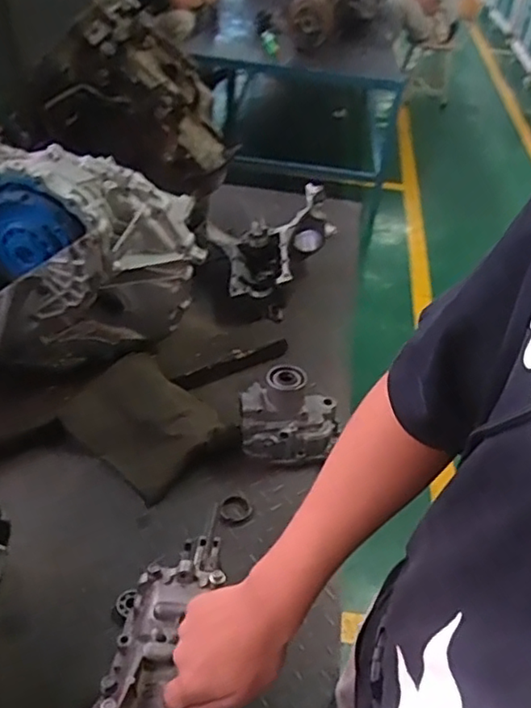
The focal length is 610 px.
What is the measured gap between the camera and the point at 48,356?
1.143 meters

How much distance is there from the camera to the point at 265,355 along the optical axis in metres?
1.229

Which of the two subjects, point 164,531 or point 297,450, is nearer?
point 164,531

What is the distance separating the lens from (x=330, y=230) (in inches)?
65.36

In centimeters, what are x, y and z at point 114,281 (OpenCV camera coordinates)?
(-24.6, -11.7, 101.8)

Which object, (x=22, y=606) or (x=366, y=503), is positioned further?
(x=22, y=606)

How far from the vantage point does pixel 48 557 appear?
854mm

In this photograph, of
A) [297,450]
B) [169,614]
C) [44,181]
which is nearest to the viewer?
[169,614]

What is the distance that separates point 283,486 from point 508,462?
0.721 meters

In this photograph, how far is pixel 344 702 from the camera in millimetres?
631

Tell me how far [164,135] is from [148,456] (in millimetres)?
762

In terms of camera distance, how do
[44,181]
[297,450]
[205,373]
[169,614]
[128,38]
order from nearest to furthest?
[169,614] < [44,181] < [297,450] < [205,373] < [128,38]

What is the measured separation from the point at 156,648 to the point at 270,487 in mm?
431

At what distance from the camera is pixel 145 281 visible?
1.076 meters

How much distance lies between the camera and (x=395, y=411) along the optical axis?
46.7cm

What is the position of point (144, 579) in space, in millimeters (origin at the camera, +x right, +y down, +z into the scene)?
(-135, 253, 663)

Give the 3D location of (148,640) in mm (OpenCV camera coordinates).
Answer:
(-115, 283, 579)

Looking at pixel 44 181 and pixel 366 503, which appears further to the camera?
pixel 44 181

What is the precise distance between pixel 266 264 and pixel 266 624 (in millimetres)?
986

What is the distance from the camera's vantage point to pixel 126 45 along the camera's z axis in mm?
1303

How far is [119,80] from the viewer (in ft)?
4.172

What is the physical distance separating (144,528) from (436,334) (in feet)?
2.039

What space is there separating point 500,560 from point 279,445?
0.727 metres
